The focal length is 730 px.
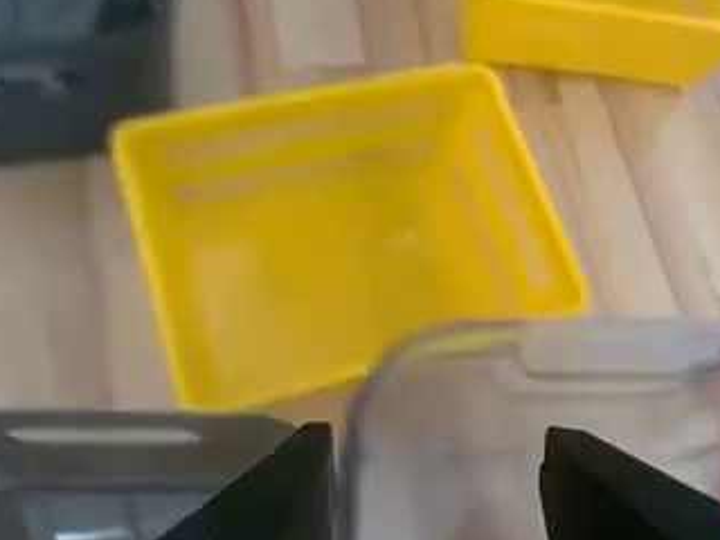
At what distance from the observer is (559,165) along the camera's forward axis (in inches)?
14.25

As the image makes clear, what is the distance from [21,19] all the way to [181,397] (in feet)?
0.720

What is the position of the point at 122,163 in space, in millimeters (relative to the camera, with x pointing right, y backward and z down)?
(-83, -261, -37)

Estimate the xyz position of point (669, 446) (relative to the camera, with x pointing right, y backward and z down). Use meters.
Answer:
(0.136, -0.311, 0.077)

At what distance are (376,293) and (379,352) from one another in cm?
2.6

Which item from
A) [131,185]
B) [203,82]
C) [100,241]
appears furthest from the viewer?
[203,82]

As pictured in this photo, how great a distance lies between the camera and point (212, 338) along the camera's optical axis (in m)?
0.297

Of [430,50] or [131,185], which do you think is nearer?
[131,185]

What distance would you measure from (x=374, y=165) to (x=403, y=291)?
5.9cm

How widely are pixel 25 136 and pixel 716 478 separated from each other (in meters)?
0.323

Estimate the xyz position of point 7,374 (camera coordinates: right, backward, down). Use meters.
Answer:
(-0.136, -0.282, 0.041)

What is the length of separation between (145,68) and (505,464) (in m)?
0.210

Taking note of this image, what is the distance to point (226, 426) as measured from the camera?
0.743ft

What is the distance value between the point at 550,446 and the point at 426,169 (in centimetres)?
24.7

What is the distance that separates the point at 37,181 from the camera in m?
0.316

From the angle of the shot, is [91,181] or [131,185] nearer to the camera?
[131,185]

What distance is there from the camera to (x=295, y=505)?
75 millimetres

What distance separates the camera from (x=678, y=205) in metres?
0.363

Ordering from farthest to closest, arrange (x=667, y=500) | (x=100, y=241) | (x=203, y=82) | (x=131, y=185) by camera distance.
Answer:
(x=203, y=82) > (x=100, y=241) > (x=131, y=185) > (x=667, y=500)

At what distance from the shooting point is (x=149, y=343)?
29.5cm

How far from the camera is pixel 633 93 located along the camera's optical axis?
38.7 cm

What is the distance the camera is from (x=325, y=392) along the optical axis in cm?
29.5
